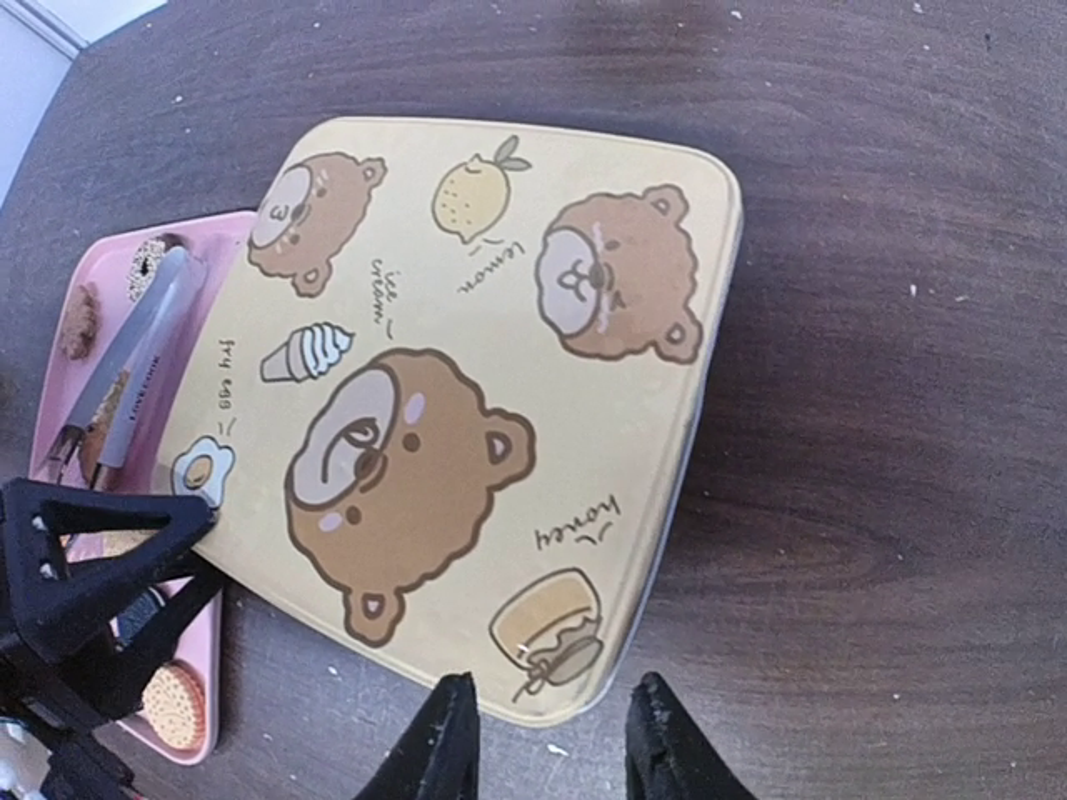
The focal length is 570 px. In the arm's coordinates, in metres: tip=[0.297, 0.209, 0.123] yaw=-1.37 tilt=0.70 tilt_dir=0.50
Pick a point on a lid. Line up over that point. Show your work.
Lid: at (439, 404)
Where the gripper would land: (595, 649)
Gap right in the picture ≈ -0.045 m
Gap up in the picture ≈ 0.069 m
Picture right, in the arm's axes = (cos(yaw), sin(yaw)) = (cos(-1.37), sin(-1.37)) = (0.199, -0.980)
Picture up, in the arm's axes = (-sin(yaw), cos(yaw)) = (0.980, 0.199)
Move = gap right * picture right + gap up * picture up = -0.045 * (0.199, -0.980) + 0.069 * (0.980, 0.199) = (0.059, 0.058) m
Goal = tip + move = (0.297, 0.209) + (0.059, 0.058) = (0.356, 0.267) m
Distance to move = sqrt(0.059^2 + 0.058^2) = 0.083 m
Lined up before the move (within 0.02 m)? 0.083 >= 0.02, so no
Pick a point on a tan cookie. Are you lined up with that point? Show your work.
Tan cookie: at (175, 709)
Where the gripper would land: (595, 649)
Gap right in the picture ≈ -0.225 m
Gap up in the picture ≈ -0.069 m
Picture right, in the arm's axes = (cos(yaw), sin(yaw)) = (cos(-1.37), sin(-1.37)) = (0.199, -0.980)
Picture up, in the arm's axes = (-sin(yaw), cos(yaw)) = (0.980, 0.199)
Move = gap right * picture right + gap up * picture up = -0.225 * (0.199, -0.980) + (-0.069) * (0.980, 0.199) = (-0.112, 0.207) m
Goal = tip + move = (0.297, 0.209) + (-0.112, 0.207) = (0.185, 0.416) m
Distance to move = sqrt((-0.112)^2 + 0.207^2) = 0.235 m
Lined up (within 0.02 m)? 0.235 >= 0.02, so no
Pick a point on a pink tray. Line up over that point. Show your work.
Pink tray: at (217, 237)
Where the gripper would land: (595, 649)
Gap right in the picture ≈ -0.222 m
Gap up in the picture ≈ 0.195 m
Picture right, in the arm's axes = (cos(yaw), sin(yaw)) = (cos(-1.37), sin(-1.37)) = (0.199, -0.980)
Picture up, in the arm's axes = (-sin(yaw), cos(yaw)) = (0.980, 0.199)
Move = gap right * picture right + gap up * picture up = -0.222 * (0.199, -0.980) + 0.195 * (0.980, 0.199) = (0.147, 0.256) m
Goal = tip + move = (0.297, 0.209) + (0.147, 0.256) = (0.444, 0.465) m
Distance to move = sqrt(0.147^2 + 0.256^2) = 0.295 m
Lined up before the move (within 0.02 m)? 0.295 >= 0.02, so no
